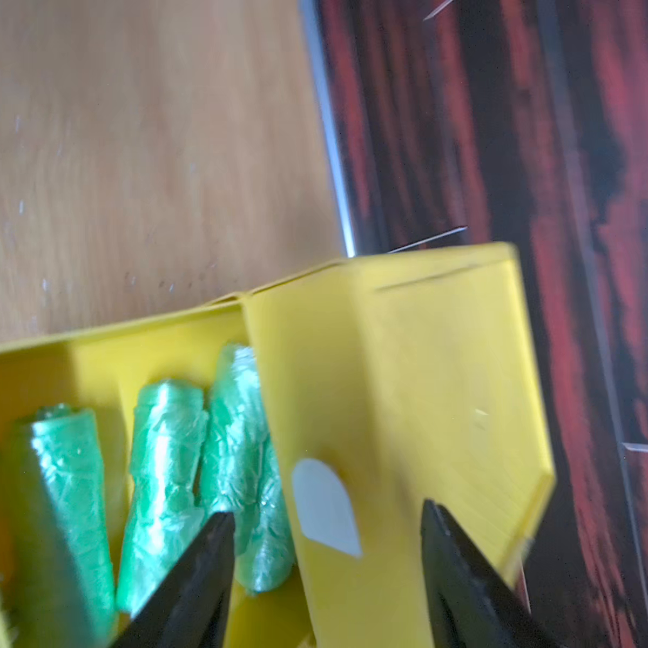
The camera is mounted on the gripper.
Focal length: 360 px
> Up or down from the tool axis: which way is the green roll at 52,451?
It's down in the gripper's frame.
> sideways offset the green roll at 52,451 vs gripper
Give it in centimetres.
Around 11.7 cm left.
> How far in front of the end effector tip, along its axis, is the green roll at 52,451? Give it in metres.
About 0.054 m along the axis.
